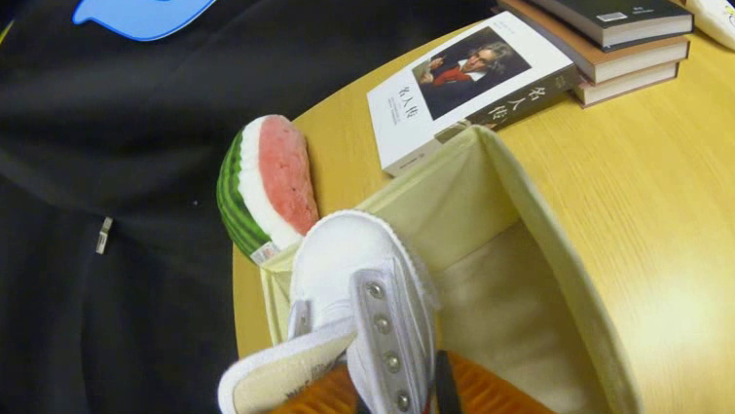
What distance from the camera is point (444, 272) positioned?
334 millimetres

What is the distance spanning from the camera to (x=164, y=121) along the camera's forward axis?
63.0 centimetres

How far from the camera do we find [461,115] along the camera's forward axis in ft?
1.100

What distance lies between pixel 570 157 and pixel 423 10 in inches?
19.21

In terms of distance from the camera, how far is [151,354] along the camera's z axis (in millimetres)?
640

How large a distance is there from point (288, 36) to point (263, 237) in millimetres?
460

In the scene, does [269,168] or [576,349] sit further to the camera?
[269,168]

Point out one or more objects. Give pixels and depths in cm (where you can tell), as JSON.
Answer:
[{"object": "wooden worktop", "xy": [679, 187]}, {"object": "white canvas shoe", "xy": [358, 295]}, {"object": "white toy", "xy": [706, 10]}, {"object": "watermelon slice", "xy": [266, 182], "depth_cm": 42.4}, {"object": "open cream fabric storage box", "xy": [553, 255]}, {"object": "portrait-cover book", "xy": [465, 94], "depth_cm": 34.2}]

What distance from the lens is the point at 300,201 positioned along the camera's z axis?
0.450m

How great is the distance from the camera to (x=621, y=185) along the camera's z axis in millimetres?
254

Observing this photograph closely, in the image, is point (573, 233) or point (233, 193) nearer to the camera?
point (573, 233)

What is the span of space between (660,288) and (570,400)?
0.497 feet

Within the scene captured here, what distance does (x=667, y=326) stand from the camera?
0.173 m

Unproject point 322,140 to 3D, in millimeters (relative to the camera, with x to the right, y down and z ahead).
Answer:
(-82, -136, 560)

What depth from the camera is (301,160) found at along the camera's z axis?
500 mm

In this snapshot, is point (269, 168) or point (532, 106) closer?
point (532, 106)

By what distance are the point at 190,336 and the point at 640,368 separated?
3.335 ft

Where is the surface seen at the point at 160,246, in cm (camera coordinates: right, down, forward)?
(-67.6, 13.0, 86.9)
